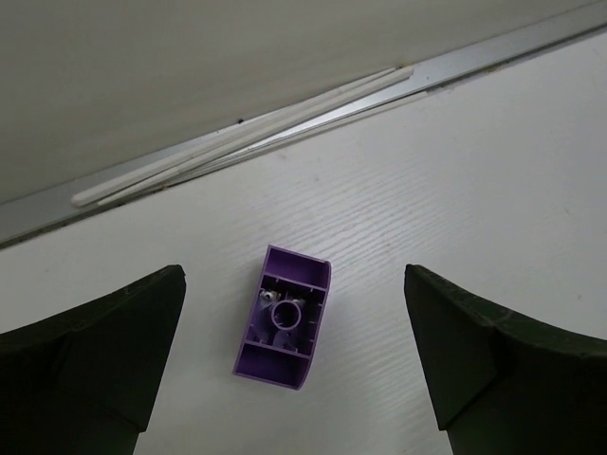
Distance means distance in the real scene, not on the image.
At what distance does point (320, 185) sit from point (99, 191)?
123 millimetres

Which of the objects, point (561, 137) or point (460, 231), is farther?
point (561, 137)

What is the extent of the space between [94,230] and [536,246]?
0.264m

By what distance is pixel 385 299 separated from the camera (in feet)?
0.696

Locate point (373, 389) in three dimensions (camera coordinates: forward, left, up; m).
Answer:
(0.200, -0.036, -0.085)

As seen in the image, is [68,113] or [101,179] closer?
[68,113]

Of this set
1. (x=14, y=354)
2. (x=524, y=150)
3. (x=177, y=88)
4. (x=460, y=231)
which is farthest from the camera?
(x=524, y=150)

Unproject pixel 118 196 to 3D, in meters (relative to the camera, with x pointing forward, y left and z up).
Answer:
(0.203, 0.104, 0.020)

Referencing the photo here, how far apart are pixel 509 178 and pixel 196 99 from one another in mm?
205

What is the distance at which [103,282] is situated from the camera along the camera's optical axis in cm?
18.9

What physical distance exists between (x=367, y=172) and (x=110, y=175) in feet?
0.492

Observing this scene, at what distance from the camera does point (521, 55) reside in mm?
277

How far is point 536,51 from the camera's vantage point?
0.919ft

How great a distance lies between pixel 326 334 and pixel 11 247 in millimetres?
168

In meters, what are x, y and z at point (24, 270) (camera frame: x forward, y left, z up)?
(0.184, 0.141, -0.019)

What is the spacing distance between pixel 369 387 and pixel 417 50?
0.732 feet

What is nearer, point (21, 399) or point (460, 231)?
point (21, 399)

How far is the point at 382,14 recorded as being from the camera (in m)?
0.223

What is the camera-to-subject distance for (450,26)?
0.255 metres

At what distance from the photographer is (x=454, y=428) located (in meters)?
0.102

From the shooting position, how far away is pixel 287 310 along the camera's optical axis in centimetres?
18.1

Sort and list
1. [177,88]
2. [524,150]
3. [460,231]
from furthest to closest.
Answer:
[524,150] > [460,231] > [177,88]

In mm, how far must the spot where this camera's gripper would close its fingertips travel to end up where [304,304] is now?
43

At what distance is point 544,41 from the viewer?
28.4 cm

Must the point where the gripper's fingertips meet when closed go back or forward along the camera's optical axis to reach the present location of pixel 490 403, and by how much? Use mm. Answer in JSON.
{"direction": "back", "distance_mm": 69}

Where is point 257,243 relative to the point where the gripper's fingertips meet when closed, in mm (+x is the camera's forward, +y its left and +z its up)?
(57, 21, 10)

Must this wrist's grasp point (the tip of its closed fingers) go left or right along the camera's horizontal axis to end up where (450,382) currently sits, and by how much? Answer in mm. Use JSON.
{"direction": "right", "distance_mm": 46}
